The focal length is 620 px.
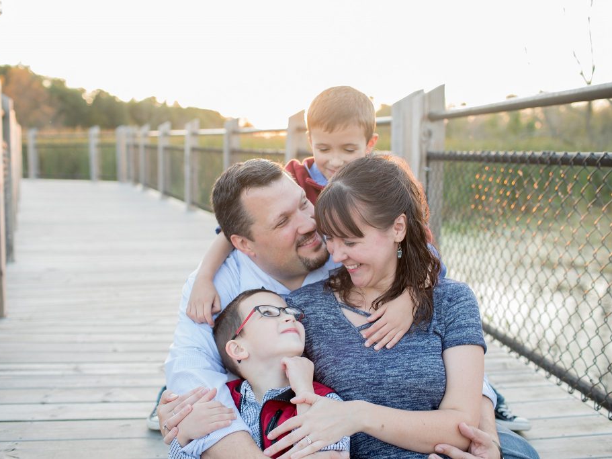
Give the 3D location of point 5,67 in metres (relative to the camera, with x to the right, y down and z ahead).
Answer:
(-14.64, -7.89, 30.22)

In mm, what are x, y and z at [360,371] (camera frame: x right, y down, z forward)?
(146, 382, 1652)

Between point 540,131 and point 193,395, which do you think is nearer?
point 193,395

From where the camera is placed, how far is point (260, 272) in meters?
2.12

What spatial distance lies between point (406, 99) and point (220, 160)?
569cm

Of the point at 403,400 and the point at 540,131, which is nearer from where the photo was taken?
the point at 403,400

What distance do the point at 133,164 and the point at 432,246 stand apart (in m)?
14.2

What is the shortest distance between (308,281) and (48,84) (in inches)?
1375

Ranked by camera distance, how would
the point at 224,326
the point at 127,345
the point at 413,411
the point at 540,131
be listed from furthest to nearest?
the point at 540,131, the point at 127,345, the point at 224,326, the point at 413,411

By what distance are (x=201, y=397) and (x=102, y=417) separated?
3.31 feet

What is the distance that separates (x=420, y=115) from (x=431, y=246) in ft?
5.16

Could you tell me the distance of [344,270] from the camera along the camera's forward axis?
1.88 meters

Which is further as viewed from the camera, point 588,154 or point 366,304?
point 588,154

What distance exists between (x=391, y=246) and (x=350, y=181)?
0.23 meters

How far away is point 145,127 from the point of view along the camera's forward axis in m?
14.2

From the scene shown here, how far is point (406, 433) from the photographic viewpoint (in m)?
1.54

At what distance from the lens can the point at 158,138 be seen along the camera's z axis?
11.6m

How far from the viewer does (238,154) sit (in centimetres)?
776

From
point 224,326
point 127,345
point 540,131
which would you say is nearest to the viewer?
point 224,326

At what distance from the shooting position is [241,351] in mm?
1758

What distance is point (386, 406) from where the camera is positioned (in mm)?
1593

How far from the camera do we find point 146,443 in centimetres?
230

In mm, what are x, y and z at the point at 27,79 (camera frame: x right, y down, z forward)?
(-13823, -7447, 30801)
